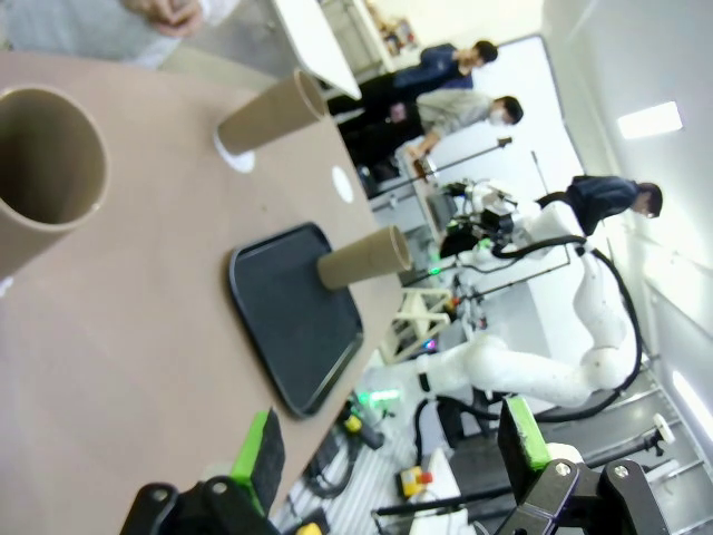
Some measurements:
Question: Range to pixel column 7, row 349? Report lengths in mm.
Answer: 225 millimeters

Question: Range to pixel column 192, row 447? Report lengths in mm.
Answer: 367 millimeters

Question: Range to pixel column 146, row 147? Report lengths in mm.
Answer: 438 millimeters

